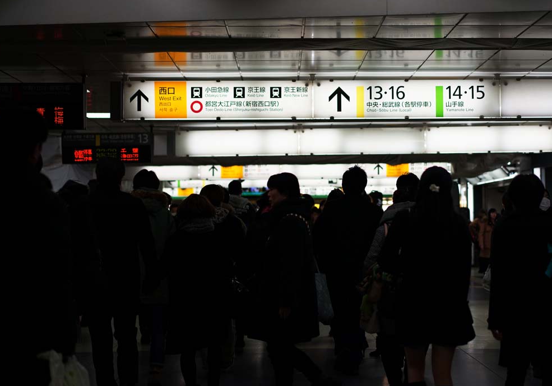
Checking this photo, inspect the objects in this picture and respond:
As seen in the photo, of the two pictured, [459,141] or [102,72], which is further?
[459,141]

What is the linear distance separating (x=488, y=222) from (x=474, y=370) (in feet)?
40.6

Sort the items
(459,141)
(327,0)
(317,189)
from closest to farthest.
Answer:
(327,0)
(459,141)
(317,189)

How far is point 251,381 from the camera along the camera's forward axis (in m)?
6.09

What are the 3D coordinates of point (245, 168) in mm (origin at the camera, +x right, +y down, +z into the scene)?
(-989, -801, 22004)

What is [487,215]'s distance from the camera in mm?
18729

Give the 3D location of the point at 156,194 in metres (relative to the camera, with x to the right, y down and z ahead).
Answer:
(-1.09, 0.01, 6.26)

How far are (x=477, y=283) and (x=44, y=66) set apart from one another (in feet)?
36.4

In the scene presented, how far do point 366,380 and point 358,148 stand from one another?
7.88 meters

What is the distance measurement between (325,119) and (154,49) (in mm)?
2724

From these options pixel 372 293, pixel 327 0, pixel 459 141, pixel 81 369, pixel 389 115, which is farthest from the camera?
pixel 459 141

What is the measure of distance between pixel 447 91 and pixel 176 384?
5.98 metres

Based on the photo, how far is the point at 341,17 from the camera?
278 inches

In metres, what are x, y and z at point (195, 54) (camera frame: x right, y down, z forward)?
(-1.02, -1.75, 8.64)

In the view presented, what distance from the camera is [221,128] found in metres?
13.5

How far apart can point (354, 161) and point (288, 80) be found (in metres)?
8.48

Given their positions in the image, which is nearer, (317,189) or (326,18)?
(326,18)

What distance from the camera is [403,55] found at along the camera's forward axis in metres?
8.91

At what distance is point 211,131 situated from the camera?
13583 millimetres

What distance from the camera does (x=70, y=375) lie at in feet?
8.04

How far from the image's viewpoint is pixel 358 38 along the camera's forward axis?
26.0 ft

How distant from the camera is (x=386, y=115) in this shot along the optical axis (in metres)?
9.77

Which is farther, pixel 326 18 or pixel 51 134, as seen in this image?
pixel 51 134
